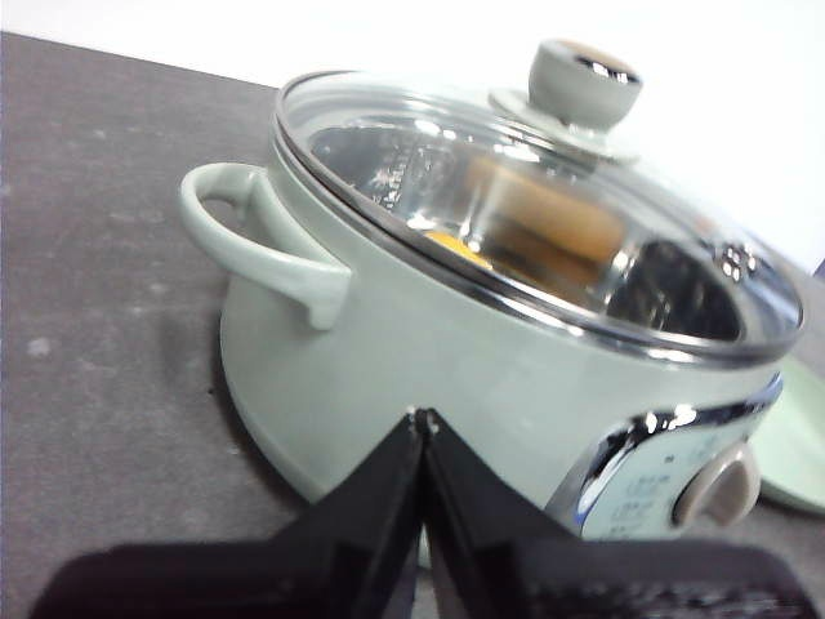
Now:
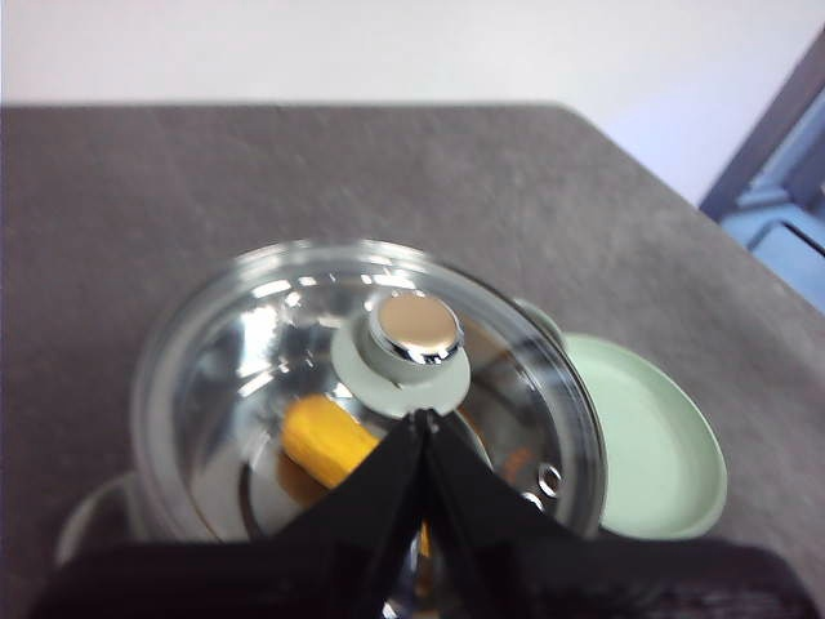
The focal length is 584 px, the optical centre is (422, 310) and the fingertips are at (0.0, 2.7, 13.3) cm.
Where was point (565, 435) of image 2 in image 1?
[749, 314]
